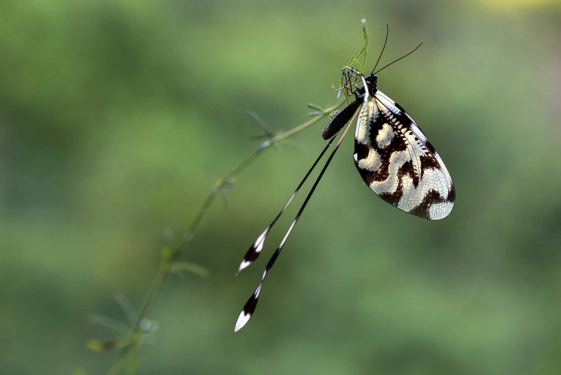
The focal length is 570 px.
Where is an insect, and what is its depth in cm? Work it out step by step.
Position in the image: (376, 163)
Endpoints: (234, 329), (418, 46)
Size in pixels = sqrt((418 - 234)^2 + (329 - 46)^2) = 338 px
Real size: about 6.0 cm
Depth = focal length * real size / size in pixels = 570 * 6.0 / 338 = 10.1 cm
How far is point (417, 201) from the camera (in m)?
0.099
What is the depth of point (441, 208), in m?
0.099
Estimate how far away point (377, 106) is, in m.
0.100
